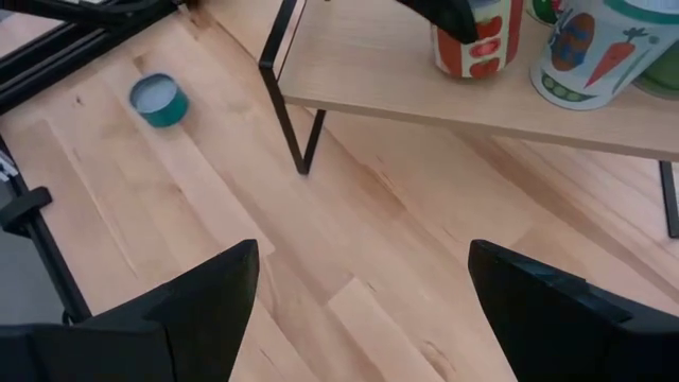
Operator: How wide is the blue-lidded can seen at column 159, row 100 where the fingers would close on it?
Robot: about 7.2 cm
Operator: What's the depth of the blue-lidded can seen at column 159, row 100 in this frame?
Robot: about 43.8 cm
